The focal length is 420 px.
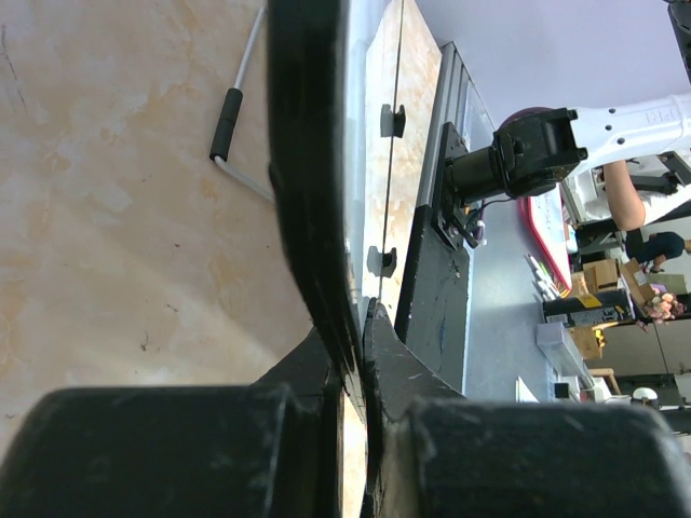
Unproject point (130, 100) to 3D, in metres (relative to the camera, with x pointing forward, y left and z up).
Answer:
(0.213, 0.113, 0.081)

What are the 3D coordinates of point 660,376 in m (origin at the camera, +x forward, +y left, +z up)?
(2.754, -2.043, -0.769)

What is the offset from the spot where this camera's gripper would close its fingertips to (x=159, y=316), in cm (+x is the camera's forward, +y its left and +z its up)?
(5.4, 9.4, -0.8)

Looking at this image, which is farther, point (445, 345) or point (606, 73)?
point (606, 73)

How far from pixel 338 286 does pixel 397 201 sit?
0.383 metres

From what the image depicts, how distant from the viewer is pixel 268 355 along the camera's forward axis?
9.96 inches

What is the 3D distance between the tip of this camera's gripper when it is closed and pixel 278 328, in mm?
126

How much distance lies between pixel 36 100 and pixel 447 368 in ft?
1.298

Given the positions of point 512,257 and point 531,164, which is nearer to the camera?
point 531,164

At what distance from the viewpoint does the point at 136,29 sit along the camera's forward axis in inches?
8.84

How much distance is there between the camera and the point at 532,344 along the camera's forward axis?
719 millimetres

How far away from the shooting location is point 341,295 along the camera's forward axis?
0.064m

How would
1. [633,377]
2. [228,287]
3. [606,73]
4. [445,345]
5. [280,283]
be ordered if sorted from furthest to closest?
[633,377] → [606,73] → [445,345] → [280,283] → [228,287]

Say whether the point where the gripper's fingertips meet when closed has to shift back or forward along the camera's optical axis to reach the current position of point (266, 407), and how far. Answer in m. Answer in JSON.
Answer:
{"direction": "back", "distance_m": 0.114}

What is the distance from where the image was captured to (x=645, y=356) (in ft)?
9.260

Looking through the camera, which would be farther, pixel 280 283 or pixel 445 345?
pixel 445 345

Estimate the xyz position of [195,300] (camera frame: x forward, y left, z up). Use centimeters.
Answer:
(22.1, 8.2, -2.1)

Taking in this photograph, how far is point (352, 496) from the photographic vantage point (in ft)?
0.938

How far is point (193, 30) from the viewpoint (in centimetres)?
25.7

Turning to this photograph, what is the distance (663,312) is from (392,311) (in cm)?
308.7

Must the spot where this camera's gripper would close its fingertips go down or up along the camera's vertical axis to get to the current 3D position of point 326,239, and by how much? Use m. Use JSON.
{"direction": "up", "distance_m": 0.022}

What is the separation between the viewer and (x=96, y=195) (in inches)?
7.51

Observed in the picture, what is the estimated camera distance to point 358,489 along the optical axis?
29.2 cm

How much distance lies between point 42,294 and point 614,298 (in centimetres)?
78.8

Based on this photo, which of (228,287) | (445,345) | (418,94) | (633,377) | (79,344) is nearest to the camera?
(79,344)

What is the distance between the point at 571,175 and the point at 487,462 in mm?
504

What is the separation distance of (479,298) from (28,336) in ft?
1.620
